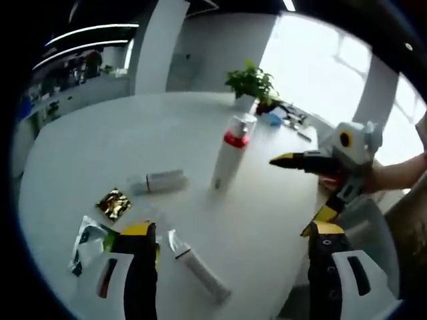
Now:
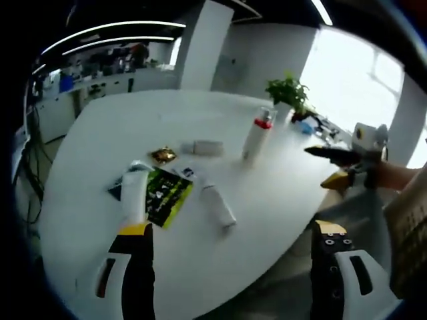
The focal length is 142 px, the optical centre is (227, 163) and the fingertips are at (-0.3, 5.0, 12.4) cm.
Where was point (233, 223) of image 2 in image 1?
[227, 294]
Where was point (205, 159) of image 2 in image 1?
[164, 197]
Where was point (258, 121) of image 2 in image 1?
[230, 138]
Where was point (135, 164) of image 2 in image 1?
[86, 226]
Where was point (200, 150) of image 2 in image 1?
[156, 187]
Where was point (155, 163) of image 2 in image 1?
[106, 221]
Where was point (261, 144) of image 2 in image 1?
[237, 168]
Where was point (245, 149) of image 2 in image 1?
[216, 176]
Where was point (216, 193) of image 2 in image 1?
[195, 261]
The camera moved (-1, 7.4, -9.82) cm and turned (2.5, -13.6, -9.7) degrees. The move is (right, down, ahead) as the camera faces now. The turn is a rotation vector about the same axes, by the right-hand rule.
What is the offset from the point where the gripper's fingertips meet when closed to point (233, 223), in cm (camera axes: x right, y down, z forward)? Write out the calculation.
Same point in image 1: (227, 294)
Lens distortion: too large to triangulate
Depth by eye ≈ 21.1 cm
Right of the camera ≈ 0.9 cm
Down from the camera ≈ 9.5 cm
Offset = (right, down, depth) - fingertips = (0.9, 9.5, 21.1) - (-0.3, 5.0, 12.4) = (1.2, 4.5, 8.7) cm
Between the fingers? no
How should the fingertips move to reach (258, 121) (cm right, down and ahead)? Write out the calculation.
Same point in image 1: (230, 138)
Lens distortion: too large to triangulate
Depth by eye ≈ 31.6 cm
Right of the camera ≈ 7.3 cm
Down from the camera ≈ -9.9 cm
Offset = (right, down, depth) - fingertips = (7.3, -9.9, 31.6) - (-0.3, 5.0, 12.4) = (7.6, -14.9, 19.2) cm
Between the fingers? no
